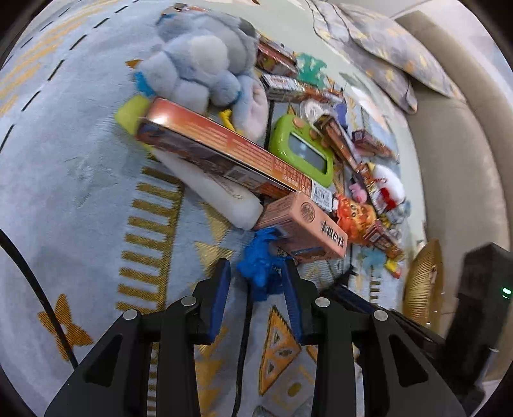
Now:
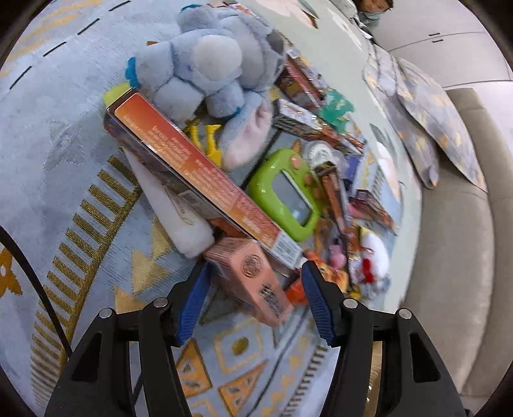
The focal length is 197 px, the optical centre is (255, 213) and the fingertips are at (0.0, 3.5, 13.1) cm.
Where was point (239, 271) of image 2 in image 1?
[301, 220]
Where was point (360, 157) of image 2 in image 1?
[344, 104]
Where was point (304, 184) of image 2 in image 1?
[311, 139]
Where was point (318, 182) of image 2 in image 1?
[321, 134]
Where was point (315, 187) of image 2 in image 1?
[321, 139]
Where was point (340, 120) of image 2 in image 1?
[318, 77]
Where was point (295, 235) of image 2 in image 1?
[321, 183]
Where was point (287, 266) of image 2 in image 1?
[326, 209]
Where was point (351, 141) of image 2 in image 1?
[332, 92]
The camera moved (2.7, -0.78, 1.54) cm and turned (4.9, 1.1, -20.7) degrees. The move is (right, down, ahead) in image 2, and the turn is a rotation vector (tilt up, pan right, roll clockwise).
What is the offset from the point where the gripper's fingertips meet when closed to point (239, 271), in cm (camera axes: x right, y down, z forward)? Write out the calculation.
Match in image 1: (301, 220)
Lens distortion: small
Without the rotation = (301, 220) rotated by (-4.9, -1.1, 20.7) degrees = (289, 252)
Shift in x = 289 - 239 = 50 px
Pixels from centre = 289 - 255 = 34 px
Depth = (focal length · move right - pixels from centre · move ahead) / shift = (197 · 2.7 - 34 · 1.54) / 50 = (531.9 - 52.36) / 50 = 479.54 / 50 = 9.6 cm
Right of the camera = (x - centre x) · depth / focal length = (239 - 255) · 9.6 / 197 = -0.8 cm
Down from the camera = (y - centre y) · depth / focal length = (271 - 213) · 9.6 / 197 = 2.8 cm
Offset = (right, down, depth) - fingertips = (-0.8, 2.8, 9.6) - (0.0, 3.5, 13.1) = (-0.8, -0.7, -3.5) cm
Between the fingers? maybe
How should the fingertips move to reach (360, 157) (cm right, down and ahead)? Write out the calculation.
Match in image 1: (344, 104)
Lens distortion: too large to triangulate
Depth by eye ≈ 23.0 cm
Right of the camera ≈ 14.1 cm
Down from the camera ≈ -7.6 cm
Offset = (right, down, depth) - fingertips = (14.1, -7.6, 23.0) - (0.0, 3.5, 13.1) = (14.1, -11.1, 9.9) cm
Between the fingers? no
